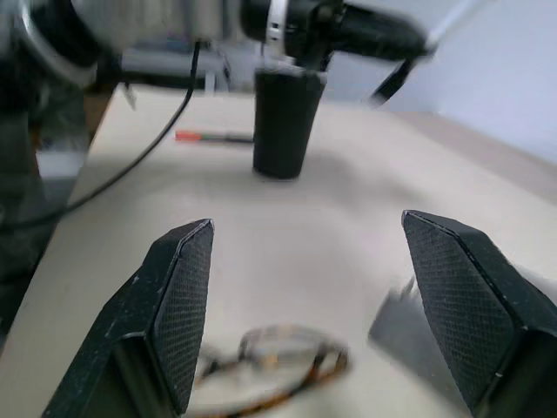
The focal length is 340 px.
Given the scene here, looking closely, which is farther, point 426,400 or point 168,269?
point 426,400

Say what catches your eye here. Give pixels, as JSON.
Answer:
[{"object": "cup", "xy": [285, 121]}]

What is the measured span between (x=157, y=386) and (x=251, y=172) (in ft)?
1.207

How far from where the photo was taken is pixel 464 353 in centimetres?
7.1

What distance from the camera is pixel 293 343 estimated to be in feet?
0.693

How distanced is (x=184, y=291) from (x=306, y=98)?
0.327 metres

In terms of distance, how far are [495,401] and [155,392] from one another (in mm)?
63

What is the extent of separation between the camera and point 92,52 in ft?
0.942

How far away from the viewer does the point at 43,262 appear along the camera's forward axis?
0.246 metres

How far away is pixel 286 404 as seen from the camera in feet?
0.584

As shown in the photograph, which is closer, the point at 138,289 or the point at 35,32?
the point at 138,289

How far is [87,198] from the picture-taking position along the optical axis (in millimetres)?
317

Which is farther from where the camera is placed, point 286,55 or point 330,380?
point 286,55

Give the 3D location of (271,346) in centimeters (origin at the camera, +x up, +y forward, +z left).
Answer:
(-8.4, 20.8, 0.4)

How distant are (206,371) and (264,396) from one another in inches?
1.35

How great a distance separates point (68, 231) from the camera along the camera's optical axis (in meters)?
0.278

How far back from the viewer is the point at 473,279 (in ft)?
0.225

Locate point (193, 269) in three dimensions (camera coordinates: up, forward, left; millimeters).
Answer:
(-15, 81, 20)
